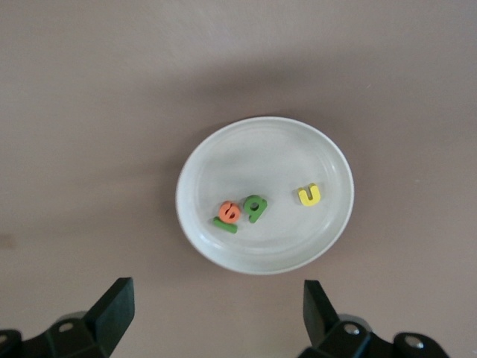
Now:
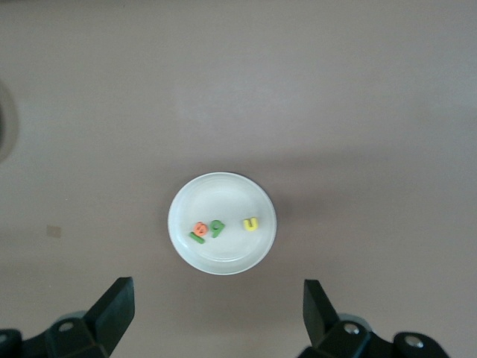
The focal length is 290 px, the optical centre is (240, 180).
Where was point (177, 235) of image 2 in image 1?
[192, 224]
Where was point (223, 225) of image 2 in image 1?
[266, 202]
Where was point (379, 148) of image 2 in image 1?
out of view
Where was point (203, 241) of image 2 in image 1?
[235, 228]
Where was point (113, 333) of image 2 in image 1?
on the gripper
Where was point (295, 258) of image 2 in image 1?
[377, 234]
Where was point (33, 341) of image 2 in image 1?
on the gripper
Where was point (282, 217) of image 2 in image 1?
[359, 177]
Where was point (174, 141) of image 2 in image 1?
[163, 69]
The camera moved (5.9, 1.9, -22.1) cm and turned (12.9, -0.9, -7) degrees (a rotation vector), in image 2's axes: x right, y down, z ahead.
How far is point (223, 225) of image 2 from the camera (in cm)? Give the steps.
Match in image 1: (266, 202)
Lens distortion: small
Corrected for the turn = (266, 202) rotated by (-12.9, 0.9, 7) degrees = (265, 273)
Shift in y = 273 - 225 = 48 px
Pixels from centre = 273 - 180 = 93 px
Depth = (focal length * move down - pixels from centre * move ahead) / shift = (290 * 1.9 - 93 * (-22.1)) / 48 = (551 - (-2055.3)) / 48 = 2606.3 / 48 = 54.3 cm
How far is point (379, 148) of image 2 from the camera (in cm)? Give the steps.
Match in image 1: out of view, so can't triangulate
Depth by eye ≈ 51.5 cm
